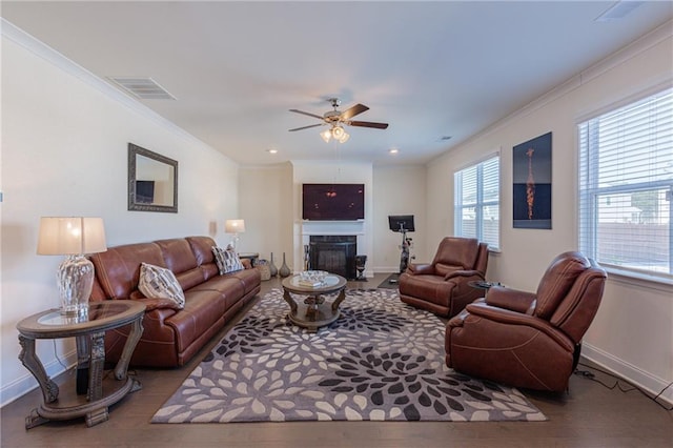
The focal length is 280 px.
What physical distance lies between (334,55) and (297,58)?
32cm

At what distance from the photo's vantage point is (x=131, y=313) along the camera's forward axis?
199 centimetres

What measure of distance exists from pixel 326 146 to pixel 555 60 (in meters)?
3.48

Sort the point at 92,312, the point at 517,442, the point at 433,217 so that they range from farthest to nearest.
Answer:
the point at 433,217 > the point at 92,312 > the point at 517,442

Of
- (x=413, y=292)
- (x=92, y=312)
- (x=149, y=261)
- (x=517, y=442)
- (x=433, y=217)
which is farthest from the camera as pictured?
(x=433, y=217)

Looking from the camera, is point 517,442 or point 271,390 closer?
point 517,442

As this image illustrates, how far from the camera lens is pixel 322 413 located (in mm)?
1895

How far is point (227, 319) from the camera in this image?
345 centimetres

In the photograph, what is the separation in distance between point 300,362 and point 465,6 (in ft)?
9.84

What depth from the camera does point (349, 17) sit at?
1.87m

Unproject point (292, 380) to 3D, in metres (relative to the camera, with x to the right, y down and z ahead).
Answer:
(-0.36, 1.28, 2.29)

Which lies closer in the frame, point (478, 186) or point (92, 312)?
point (92, 312)

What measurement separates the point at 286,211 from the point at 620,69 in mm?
5767

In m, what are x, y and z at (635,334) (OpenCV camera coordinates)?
(2.40, 0.89, 2.24)

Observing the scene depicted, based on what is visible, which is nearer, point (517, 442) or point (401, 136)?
point (517, 442)

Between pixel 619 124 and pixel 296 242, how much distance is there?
5358 mm

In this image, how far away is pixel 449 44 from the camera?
7.12 feet

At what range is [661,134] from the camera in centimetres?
210

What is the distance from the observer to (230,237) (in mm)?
6258

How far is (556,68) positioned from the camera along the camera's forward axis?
101 inches

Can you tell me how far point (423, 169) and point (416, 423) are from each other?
6.02m

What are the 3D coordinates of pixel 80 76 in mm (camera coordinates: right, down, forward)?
(-2328, -1344, 2547)

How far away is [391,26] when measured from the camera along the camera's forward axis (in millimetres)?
1973
